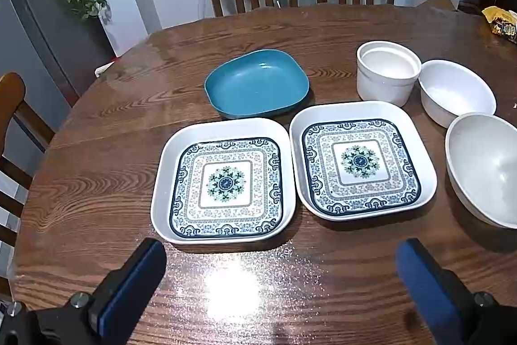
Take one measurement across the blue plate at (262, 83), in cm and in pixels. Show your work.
Actual span ≈ 12.7 cm
Edge pixels: (210, 102), (302, 70)
Apparent span = √((302 - 210)² + (102 - 70)²) = 97 px
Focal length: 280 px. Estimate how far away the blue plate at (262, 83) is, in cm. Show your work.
Depth = focal length · actual span / apparent span = 280 · 12.7 / 97 = 36.7 cm
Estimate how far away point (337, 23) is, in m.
0.478
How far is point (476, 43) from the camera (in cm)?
44.2
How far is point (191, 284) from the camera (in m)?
0.223
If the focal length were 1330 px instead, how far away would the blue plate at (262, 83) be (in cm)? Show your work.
Depth = focal length · actual span / apparent span = 1330 · 12.7 / 97 = 174.1 cm
